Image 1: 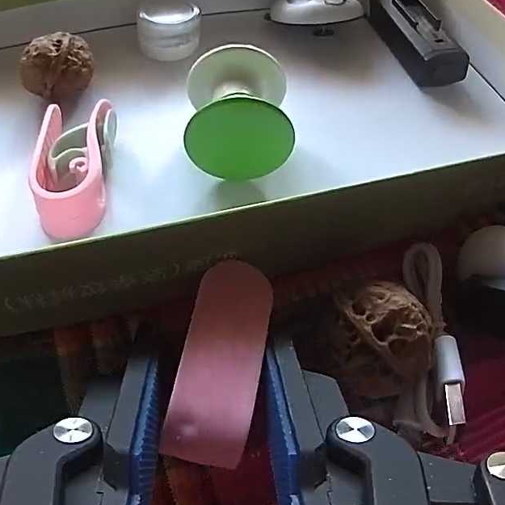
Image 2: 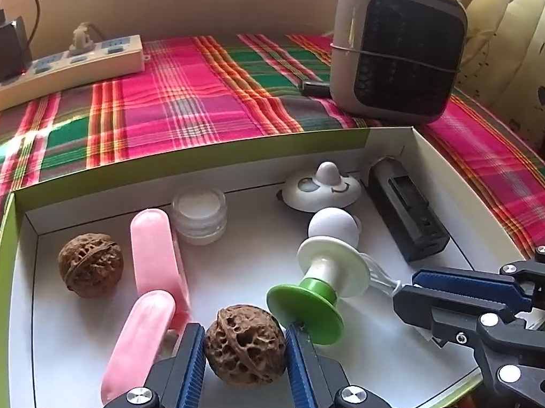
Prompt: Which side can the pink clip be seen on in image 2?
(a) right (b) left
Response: (b) left

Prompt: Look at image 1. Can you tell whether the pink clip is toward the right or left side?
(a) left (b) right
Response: (a) left

